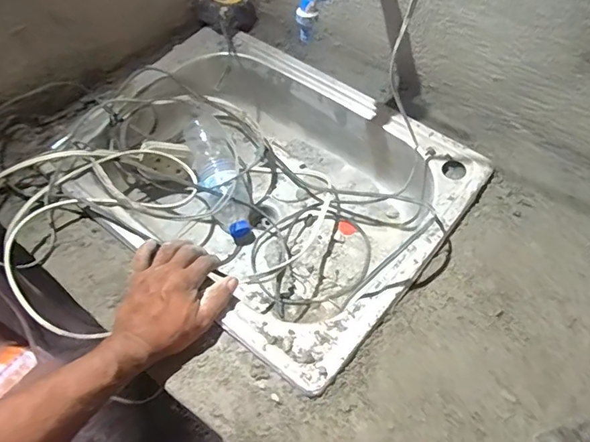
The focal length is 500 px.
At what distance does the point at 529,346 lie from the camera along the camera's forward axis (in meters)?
0.530

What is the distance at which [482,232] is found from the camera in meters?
0.609

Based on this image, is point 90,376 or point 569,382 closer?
point 90,376

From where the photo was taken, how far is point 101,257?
0.627 meters

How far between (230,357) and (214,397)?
44 mm

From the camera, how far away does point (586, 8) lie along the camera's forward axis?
50.5cm

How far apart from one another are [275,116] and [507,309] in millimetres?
503

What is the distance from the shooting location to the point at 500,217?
617 mm

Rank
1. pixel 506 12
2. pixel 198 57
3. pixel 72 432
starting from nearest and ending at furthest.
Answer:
1. pixel 72 432
2. pixel 506 12
3. pixel 198 57

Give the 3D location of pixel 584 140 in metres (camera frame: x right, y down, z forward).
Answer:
(0.360, -0.101, 0.617)

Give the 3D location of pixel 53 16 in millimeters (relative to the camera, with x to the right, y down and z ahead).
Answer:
(-336, -284, 688)

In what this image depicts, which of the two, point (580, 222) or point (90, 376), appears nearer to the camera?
point (90, 376)

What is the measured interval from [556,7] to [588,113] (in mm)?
137

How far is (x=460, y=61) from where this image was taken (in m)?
0.662

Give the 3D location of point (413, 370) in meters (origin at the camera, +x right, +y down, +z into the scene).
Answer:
(0.125, 0.158, 0.524)

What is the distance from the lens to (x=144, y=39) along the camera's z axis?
2.633 feet

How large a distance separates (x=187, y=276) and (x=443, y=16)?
1.489 ft

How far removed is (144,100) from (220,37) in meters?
0.170

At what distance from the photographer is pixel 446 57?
0.668m

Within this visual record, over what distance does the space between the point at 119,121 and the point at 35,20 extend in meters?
0.170

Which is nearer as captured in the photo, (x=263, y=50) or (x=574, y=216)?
(x=574, y=216)

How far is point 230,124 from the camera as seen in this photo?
897 millimetres

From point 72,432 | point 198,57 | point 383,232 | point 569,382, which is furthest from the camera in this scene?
point 198,57
